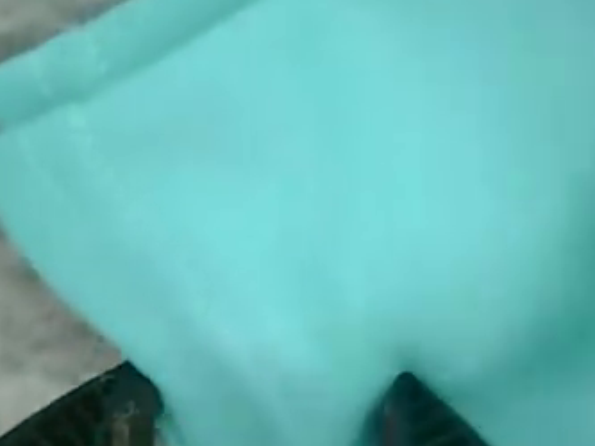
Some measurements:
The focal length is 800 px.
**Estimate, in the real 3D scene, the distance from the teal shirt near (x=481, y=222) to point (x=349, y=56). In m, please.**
0.029

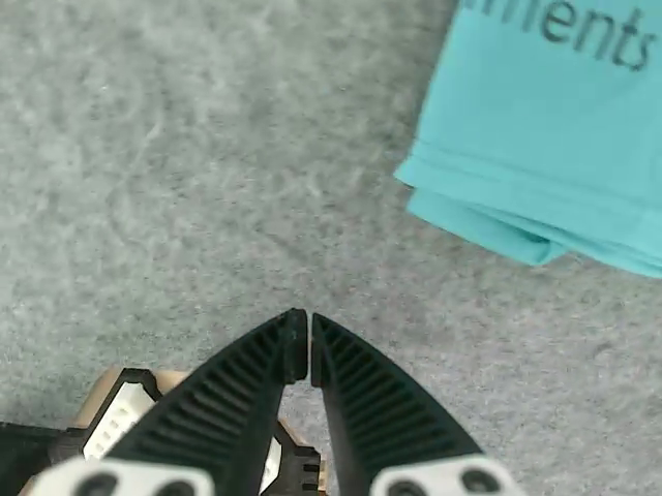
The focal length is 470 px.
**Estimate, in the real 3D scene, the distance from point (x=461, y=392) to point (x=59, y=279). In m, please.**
0.216

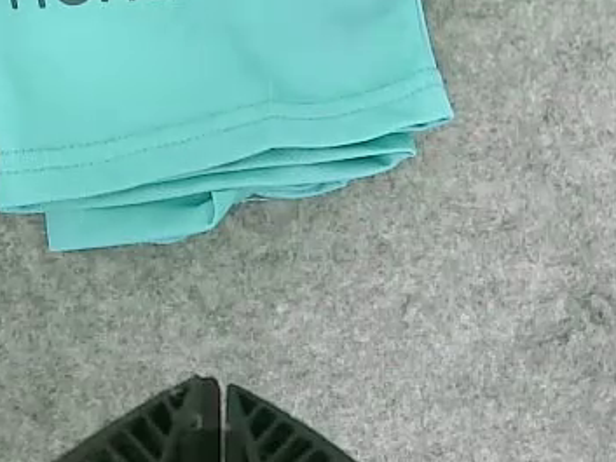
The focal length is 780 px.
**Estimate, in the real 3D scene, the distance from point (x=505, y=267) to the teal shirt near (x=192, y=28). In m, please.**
0.148

